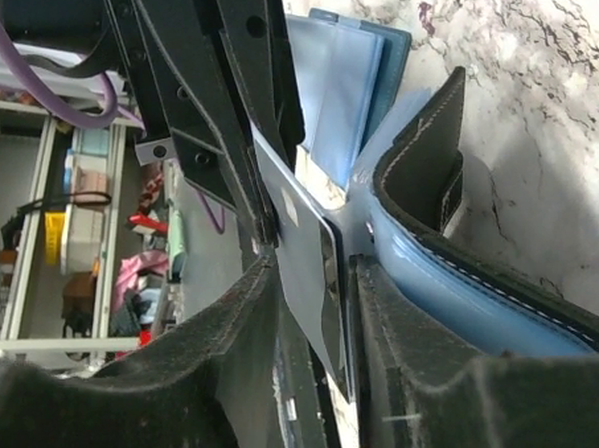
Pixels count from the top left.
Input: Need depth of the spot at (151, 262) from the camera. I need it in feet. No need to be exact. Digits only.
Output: 8
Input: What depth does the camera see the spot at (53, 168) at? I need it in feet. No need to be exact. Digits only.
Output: 9
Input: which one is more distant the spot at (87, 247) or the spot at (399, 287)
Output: spot at (87, 247)
